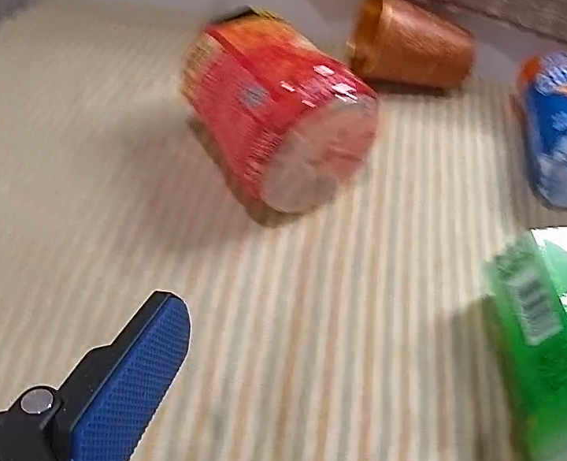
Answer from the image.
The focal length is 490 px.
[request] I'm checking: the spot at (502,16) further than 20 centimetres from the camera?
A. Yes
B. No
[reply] A. Yes
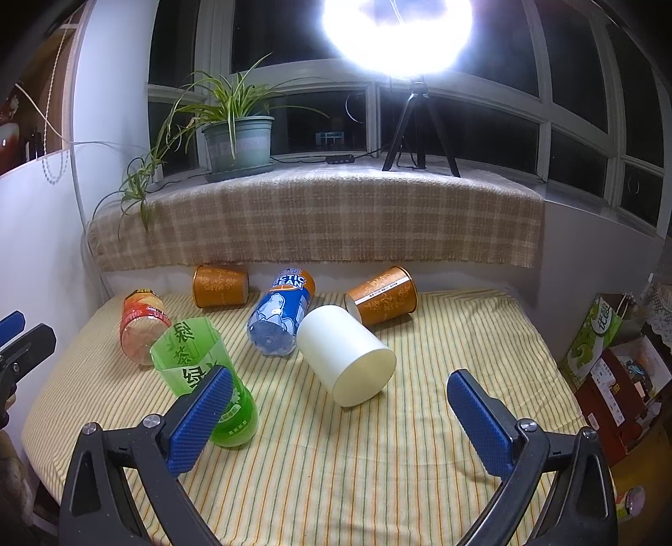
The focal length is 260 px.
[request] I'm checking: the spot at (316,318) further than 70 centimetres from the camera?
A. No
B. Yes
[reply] A. No
